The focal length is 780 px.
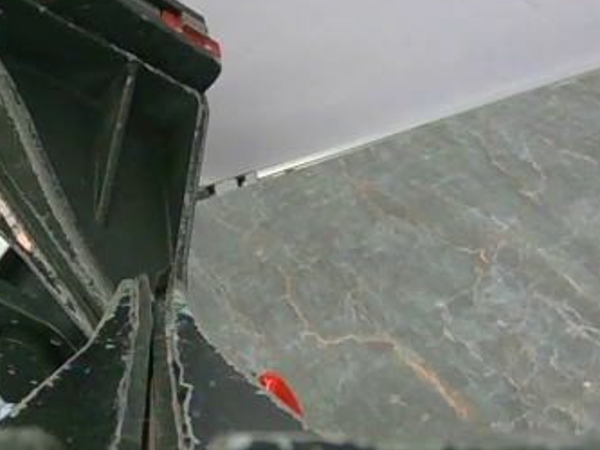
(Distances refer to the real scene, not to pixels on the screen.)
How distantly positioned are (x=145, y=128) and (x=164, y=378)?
122 mm

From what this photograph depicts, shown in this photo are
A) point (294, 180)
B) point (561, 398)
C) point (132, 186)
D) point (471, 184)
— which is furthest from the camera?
point (294, 180)

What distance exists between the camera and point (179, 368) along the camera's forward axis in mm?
97

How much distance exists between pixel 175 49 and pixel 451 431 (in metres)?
0.307

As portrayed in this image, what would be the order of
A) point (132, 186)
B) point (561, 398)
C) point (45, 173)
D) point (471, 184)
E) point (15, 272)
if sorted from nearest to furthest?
point (45, 173) → point (132, 186) → point (15, 272) → point (561, 398) → point (471, 184)

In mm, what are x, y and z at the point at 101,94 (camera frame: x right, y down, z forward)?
(-52, -35, 199)

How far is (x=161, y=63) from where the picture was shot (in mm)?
204

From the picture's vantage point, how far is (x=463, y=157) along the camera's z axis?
63.3 cm

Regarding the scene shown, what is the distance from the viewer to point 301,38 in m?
0.703

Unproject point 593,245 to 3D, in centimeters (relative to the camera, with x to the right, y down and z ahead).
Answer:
(18.0, 1.2, 52.8)

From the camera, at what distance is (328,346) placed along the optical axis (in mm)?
510

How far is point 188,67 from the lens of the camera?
20.8 centimetres

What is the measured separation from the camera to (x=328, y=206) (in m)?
0.625

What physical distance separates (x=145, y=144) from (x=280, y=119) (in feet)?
1.812

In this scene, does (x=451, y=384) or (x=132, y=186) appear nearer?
(x=132, y=186)

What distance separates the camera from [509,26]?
2.408 feet

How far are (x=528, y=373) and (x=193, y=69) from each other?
12.61 inches

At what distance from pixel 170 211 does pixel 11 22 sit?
0.061 m

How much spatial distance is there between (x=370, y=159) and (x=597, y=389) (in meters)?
0.276

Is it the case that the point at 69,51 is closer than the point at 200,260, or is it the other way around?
the point at 69,51

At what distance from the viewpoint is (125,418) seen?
0.265 ft

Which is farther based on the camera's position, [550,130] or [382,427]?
[550,130]

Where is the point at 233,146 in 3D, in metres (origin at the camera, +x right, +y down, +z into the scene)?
(-0.067, -0.076, 0.755)
